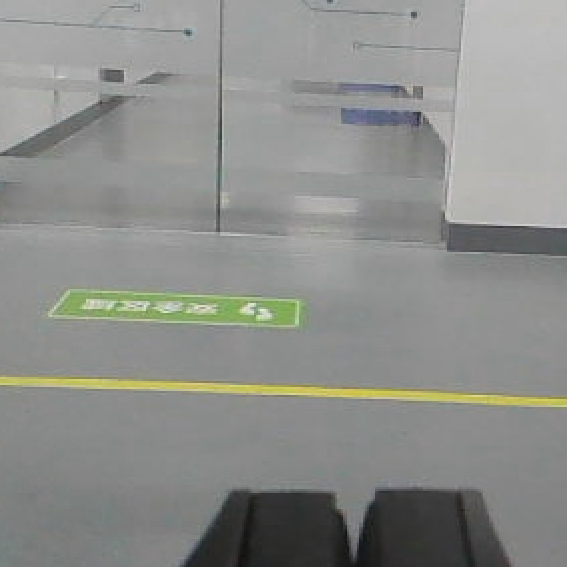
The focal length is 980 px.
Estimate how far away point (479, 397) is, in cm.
250.3
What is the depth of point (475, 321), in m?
3.076
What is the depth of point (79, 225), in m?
3.902
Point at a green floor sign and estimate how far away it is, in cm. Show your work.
Pixel: (89, 305)
Opposite edges: (59, 302), (301, 313)
Size in pixels = sqrt((301 - 59)^2 + (313 - 302)^2) = 242 px
Actual size: about 75.2 cm
Distance = focal length * actual size / size in pixels = 980 * 75.2 / 242 = 304.5 cm
